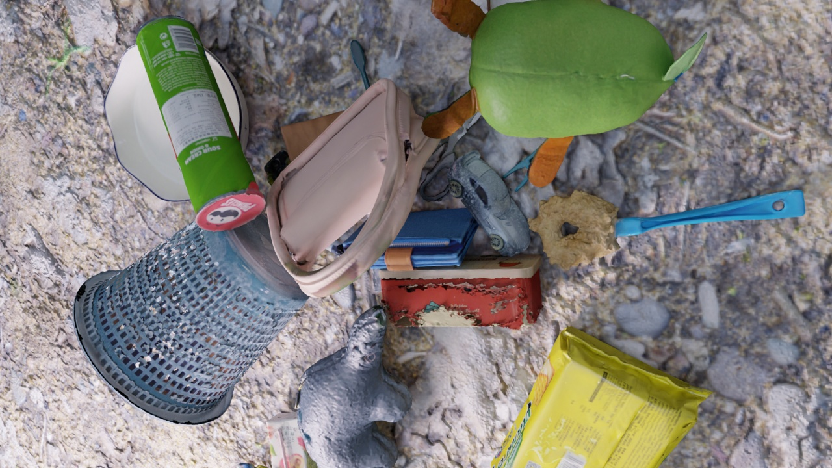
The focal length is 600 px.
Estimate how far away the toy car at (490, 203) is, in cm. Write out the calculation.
Edges: (455, 160), (526, 249)
Physical span ≈ 12.1 cm
Span in pixels = √((526 - 455)² + (249 - 160)²) = 114 px
Depth = focal length × physical span / span in pixels = 600 × 12.1 / 114 = 63.7 cm
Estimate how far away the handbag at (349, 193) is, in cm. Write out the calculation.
Edges: (422, 119), (279, 262)
Physical span ≈ 19.2 cm
Span in pixels = √((422 - 279)² + (262 - 119)²) = 202 px
Depth = focal length × physical span / span in pixels = 600 × 19.2 / 202 = 57.0 cm
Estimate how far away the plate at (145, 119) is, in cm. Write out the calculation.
Edges: (132, 46), (186, 200)
Physical span ≈ 20.8 cm
Span in pixels = √((186 - 132)² + (200 - 46)²) = 163 px
Depth = focal length × physical span / span in pixels = 600 × 20.8 / 163 = 76.6 cm
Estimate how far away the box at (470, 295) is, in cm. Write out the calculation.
Edges: (381, 295), (541, 290)
Physical span ≈ 17.4 cm
Span in pixels = √((541 - 381)² + (295 - 290)²) = 160 px
Depth = focal length × physical span / span in pixels = 600 × 17.4 / 160 = 65.2 cm
